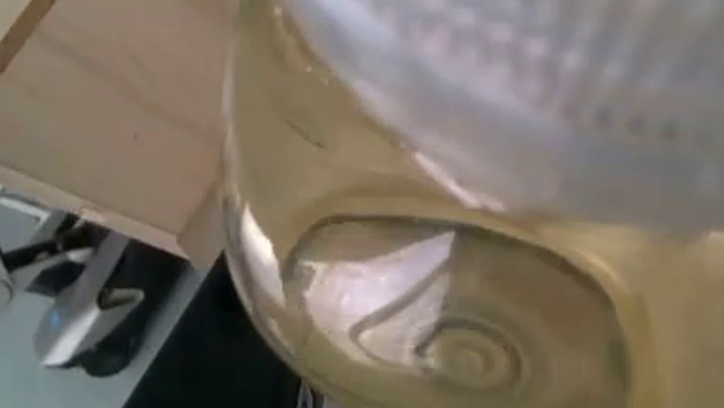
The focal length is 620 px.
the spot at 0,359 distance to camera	235.4 cm
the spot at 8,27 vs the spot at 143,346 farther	the spot at 143,346
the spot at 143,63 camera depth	65.7 cm
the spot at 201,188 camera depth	74.4 cm
